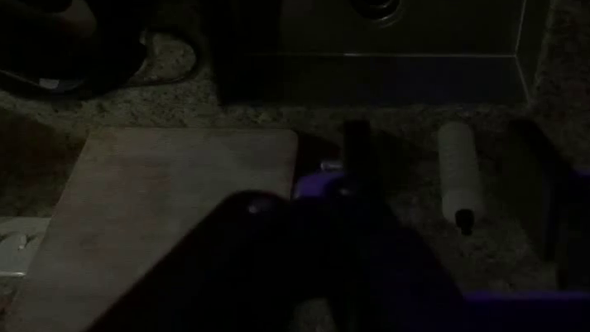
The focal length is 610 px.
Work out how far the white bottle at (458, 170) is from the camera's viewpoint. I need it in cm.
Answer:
Around 94.4 centimeters.
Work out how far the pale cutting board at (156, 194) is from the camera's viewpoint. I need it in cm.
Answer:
Around 99.5 centimeters.
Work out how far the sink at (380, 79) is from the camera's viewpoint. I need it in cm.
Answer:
Around 108.6 centimeters.
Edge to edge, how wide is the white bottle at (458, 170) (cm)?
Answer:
Around 6.4 centimeters.
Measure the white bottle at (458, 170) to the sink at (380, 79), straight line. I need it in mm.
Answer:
Around 234 millimeters.
